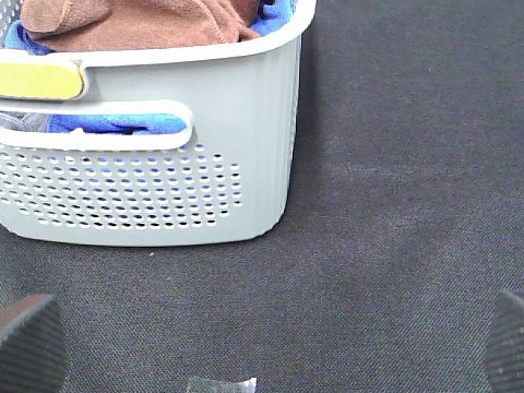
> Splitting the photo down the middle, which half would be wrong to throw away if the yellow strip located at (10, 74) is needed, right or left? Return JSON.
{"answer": "left"}
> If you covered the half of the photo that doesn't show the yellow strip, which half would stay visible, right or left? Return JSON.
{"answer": "left"}
